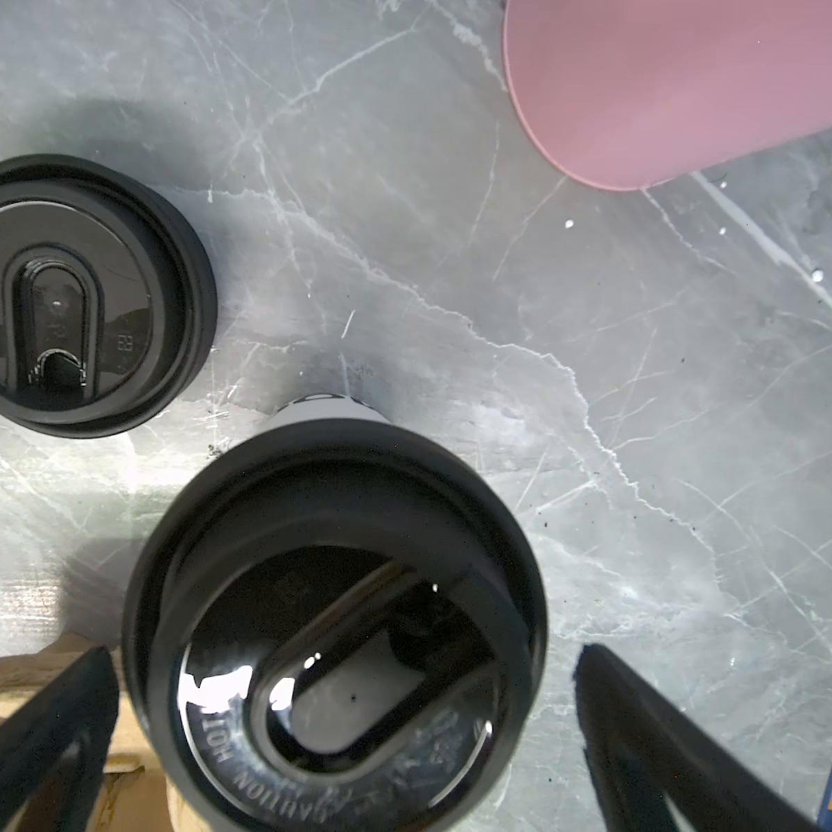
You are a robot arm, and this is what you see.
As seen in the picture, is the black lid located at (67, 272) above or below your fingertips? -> above
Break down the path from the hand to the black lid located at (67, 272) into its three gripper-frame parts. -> left by 9.1 cm, up by 5.7 cm, forward by 8.8 cm
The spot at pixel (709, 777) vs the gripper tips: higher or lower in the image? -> lower
